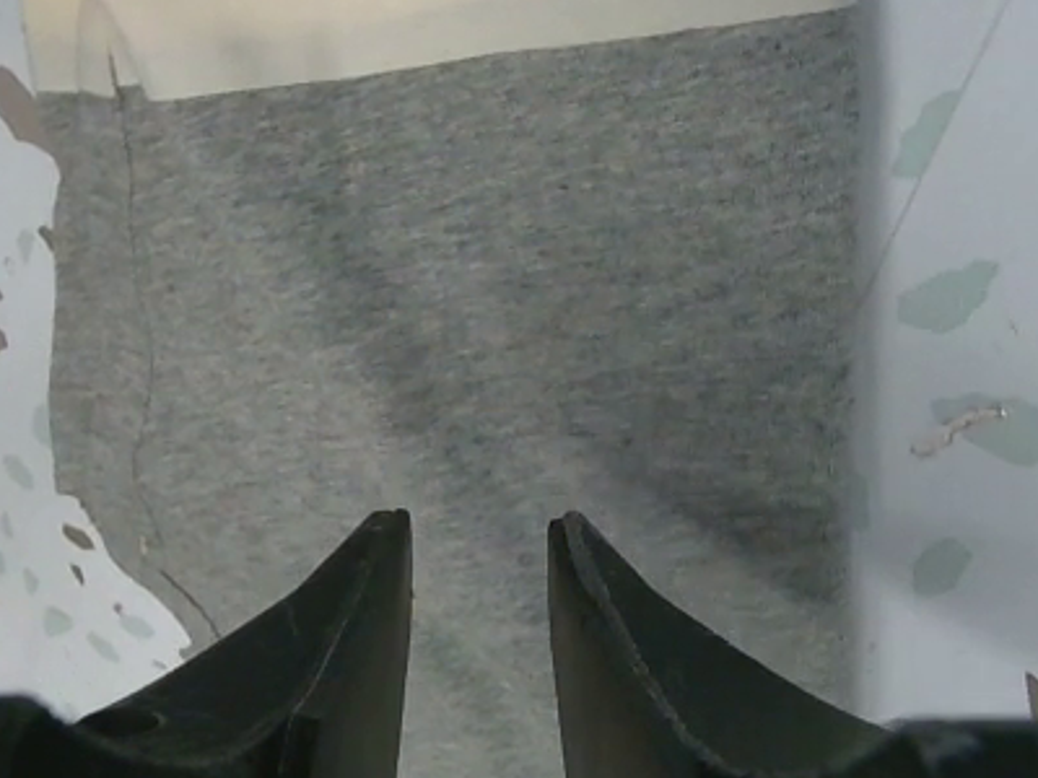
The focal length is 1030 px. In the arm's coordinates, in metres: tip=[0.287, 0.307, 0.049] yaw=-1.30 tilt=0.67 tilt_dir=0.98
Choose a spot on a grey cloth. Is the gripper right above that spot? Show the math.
Grey cloth: pixel (483, 294)
Where the gripper would land: (571, 442)
Error right in the image ≈ -0.017 m
Error up in the image ≈ 0.025 m
Image right, in the arm's axes = (cos(yaw), sin(yaw)) = (cos(-1.30), sin(-1.30)) = (0.267, -0.964)
Image up, in the arm's axes = (-sin(yaw), cos(yaw)) = (0.964, 0.267)
Move = error right * image right + error up * image up = -0.017 * (0.267, -0.964) + 0.025 * (0.964, 0.267) = (0.020, 0.023) m
Goal = tip + move = (0.287, 0.307) + (0.020, 0.023) = (0.307, 0.330) m
Distance to move = sqrt(0.020^2 + 0.023^2) = 0.030 m
Lined up (within 0.02 m)? 0.030 >= 0.02, so no
